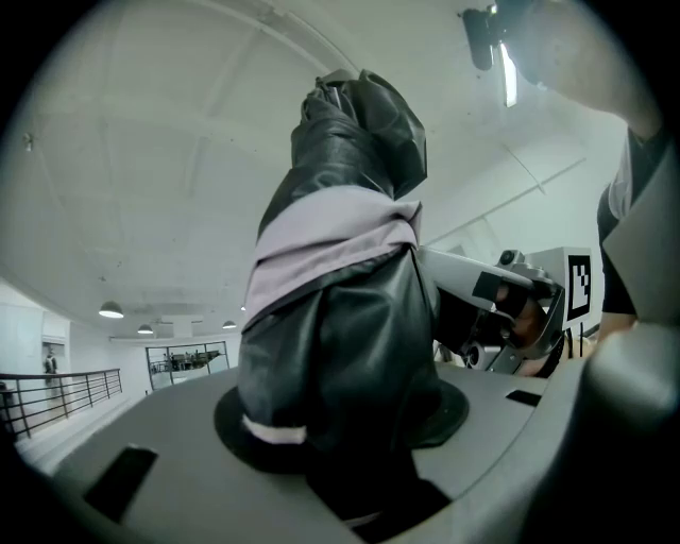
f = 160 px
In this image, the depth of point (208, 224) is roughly 2.39 m.
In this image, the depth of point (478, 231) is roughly 3.08 m.
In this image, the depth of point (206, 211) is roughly 2.15 m.
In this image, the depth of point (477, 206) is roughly 1.93 m.
